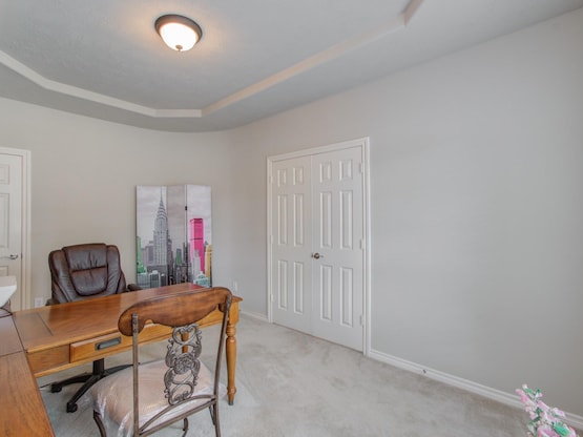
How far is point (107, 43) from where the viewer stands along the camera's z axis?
225cm

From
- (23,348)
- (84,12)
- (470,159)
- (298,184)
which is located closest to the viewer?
(23,348)

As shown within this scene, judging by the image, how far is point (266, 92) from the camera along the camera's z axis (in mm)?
3078

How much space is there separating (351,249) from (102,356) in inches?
87.9

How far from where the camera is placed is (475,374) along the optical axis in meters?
2.33

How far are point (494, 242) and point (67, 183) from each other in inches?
172

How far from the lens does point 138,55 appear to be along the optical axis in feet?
7.96

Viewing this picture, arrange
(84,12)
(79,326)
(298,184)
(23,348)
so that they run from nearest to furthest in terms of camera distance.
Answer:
(23,348) → (79,326) → (84,12) → (298,184)

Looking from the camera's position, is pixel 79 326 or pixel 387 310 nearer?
pixel 79 326

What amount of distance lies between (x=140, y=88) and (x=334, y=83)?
199 centimetres

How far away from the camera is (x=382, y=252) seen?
9.26ft

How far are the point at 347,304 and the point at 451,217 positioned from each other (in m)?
1.28

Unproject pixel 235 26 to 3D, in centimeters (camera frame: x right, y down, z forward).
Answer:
(-40, -138, 212)

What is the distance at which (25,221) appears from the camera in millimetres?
3135

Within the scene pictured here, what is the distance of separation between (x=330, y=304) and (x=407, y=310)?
0.79 meters

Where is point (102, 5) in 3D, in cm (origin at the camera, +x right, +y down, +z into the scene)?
(-122, -137, 186)

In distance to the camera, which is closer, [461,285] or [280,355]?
[461,285]

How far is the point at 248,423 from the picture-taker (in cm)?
189

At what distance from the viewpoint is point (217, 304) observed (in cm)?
145

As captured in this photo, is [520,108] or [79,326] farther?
[520,108]

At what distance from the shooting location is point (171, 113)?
366cm

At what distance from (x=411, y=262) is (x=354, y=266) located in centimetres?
55

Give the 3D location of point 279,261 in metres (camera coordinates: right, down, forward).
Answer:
(-0.15, 0.53, 3.71)
